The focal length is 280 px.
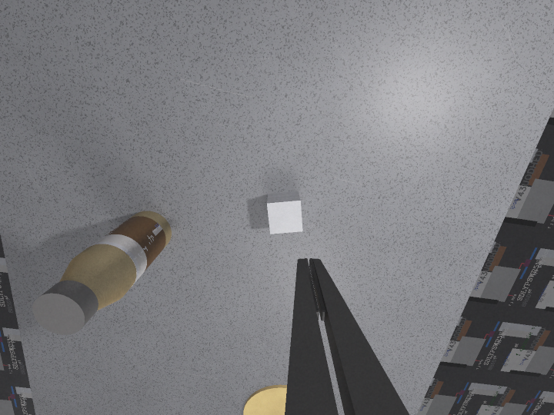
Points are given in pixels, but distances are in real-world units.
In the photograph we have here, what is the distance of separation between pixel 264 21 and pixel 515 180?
268 millimetres

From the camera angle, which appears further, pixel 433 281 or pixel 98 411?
pixel 98 411

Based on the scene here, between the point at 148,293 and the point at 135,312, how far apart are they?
0.03 m

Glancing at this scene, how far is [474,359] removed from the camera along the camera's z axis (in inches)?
43.96

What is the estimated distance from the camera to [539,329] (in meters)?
1.07

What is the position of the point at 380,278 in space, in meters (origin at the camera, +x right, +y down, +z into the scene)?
(0.111, 0.076, 0.295)

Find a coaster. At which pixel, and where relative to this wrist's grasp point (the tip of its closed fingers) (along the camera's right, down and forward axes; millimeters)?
[267, 401], offset (-27, 221, 222)

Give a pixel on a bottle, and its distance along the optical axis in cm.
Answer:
(102, 273), 18.3 cm

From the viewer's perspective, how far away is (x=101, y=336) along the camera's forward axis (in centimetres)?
32.2

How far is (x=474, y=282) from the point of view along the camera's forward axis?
0.30 meters

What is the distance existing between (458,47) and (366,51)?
75 millimetres

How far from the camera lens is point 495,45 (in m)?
0.22

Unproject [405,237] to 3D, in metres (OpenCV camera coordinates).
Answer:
(0.130, 0.030, 0.279)

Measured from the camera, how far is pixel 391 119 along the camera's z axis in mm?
242

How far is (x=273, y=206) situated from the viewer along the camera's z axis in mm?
238

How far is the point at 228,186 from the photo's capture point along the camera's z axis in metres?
0.26

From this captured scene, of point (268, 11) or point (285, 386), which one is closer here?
point (268, 11)

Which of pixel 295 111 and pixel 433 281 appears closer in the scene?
pixel 295 111

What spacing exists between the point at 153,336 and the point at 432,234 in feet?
1.08

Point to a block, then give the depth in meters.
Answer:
(285, 212), 0.240 meters
